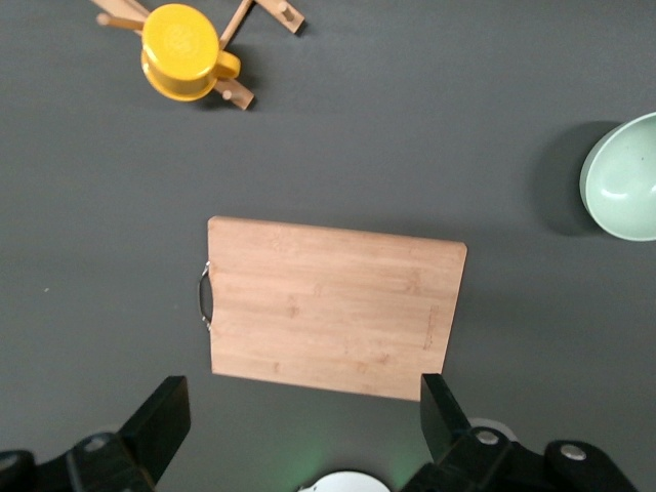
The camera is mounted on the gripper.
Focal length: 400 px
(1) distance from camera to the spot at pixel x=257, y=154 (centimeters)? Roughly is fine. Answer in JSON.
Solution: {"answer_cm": 49}
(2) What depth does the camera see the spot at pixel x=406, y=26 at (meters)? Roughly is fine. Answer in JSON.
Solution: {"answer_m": 0.43}
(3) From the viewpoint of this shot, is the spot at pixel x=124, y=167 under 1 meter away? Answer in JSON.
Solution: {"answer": true}
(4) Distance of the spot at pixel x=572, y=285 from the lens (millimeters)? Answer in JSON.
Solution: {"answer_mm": 506}
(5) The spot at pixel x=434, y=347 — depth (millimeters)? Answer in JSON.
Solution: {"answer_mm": 541}
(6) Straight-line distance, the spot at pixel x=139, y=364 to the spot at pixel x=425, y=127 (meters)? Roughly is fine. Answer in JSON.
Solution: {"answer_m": 0.54}
